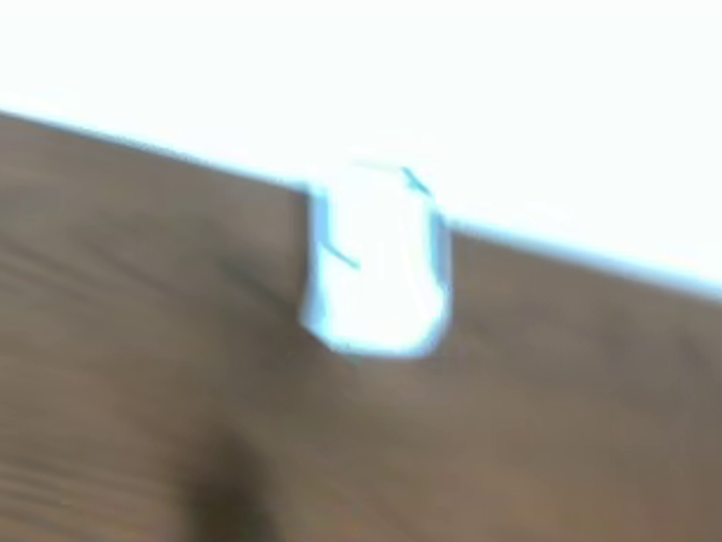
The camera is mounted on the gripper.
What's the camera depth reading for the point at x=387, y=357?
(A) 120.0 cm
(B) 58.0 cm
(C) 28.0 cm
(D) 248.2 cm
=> (B)
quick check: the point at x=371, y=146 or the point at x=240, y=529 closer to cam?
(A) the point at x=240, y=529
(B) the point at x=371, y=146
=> (A)
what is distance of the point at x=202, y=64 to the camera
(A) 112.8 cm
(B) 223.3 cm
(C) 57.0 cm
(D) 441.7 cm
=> (C)
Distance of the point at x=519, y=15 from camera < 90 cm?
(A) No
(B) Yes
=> (B)
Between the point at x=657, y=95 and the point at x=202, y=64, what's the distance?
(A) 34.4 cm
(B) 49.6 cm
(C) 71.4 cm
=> (A)
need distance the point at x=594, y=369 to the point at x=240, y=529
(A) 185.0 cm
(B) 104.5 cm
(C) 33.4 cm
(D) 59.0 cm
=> (C)
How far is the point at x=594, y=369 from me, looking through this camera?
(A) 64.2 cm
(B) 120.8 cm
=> (A)
